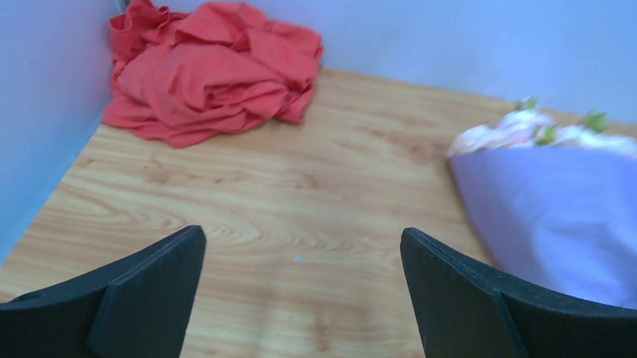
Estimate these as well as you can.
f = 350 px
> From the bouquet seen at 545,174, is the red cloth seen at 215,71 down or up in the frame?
up
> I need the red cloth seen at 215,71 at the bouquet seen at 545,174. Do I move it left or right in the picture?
right
